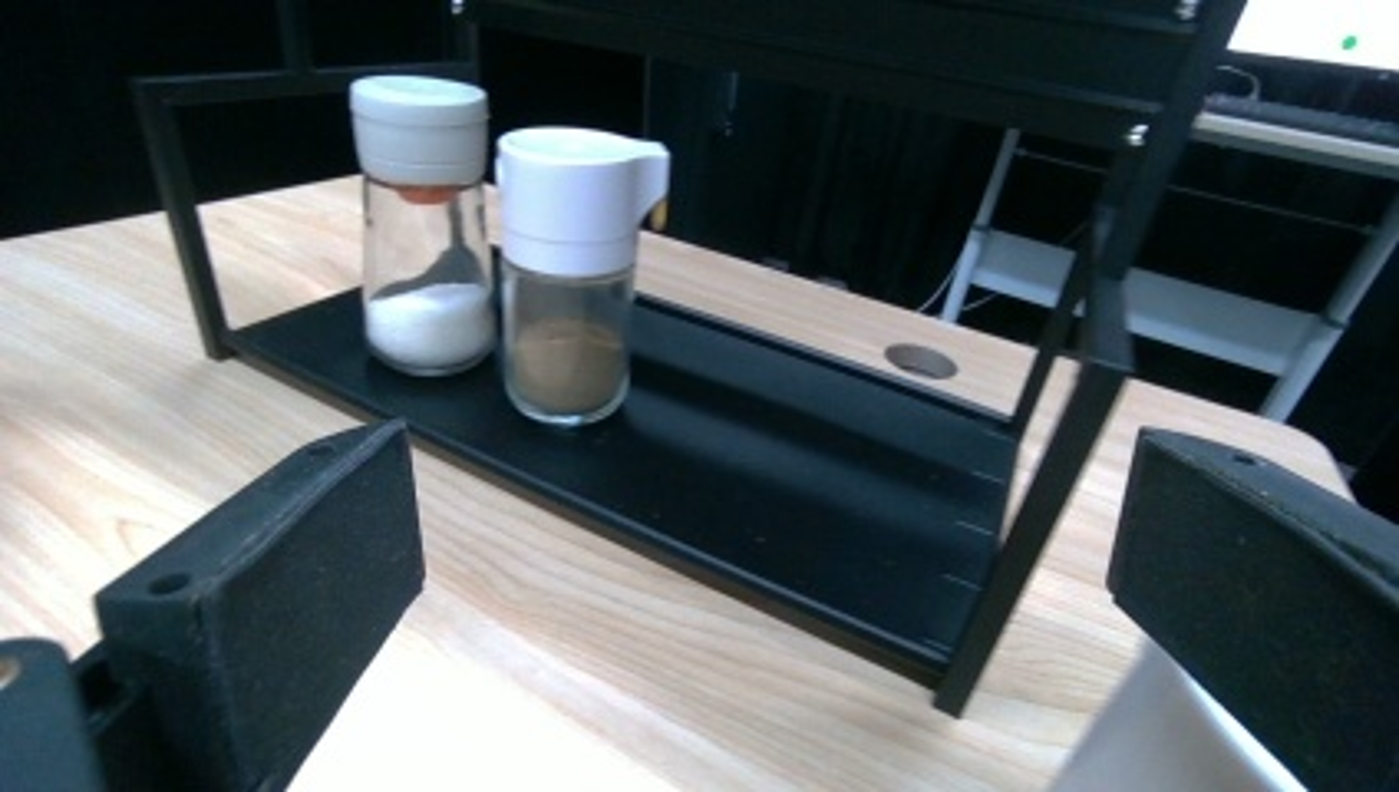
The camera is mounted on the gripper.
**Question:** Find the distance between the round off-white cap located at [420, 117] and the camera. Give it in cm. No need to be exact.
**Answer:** Approximately 30cm

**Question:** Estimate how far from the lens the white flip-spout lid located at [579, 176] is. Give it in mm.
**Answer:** Approximately 278mm

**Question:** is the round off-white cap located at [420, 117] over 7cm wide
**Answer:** Nope

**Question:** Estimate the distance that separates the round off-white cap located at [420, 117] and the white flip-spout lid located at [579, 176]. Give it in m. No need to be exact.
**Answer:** Approximately 0.08m

